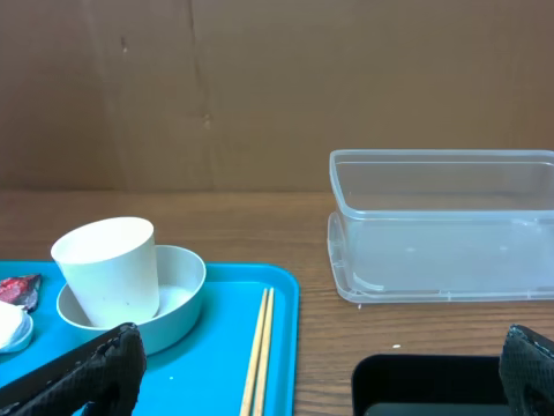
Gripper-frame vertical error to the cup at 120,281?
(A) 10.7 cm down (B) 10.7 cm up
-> (A)
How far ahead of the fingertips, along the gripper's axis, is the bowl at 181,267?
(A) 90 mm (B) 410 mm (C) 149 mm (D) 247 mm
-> (D)
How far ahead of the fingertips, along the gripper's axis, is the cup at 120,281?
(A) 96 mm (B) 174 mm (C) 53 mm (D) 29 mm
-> (B)
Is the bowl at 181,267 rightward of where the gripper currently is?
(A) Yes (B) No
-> (B)
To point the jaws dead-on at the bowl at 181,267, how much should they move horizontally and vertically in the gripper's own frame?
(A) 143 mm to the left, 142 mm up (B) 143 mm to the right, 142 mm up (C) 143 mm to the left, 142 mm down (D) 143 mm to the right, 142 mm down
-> (C)
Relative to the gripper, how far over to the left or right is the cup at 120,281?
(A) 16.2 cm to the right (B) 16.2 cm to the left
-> (B)
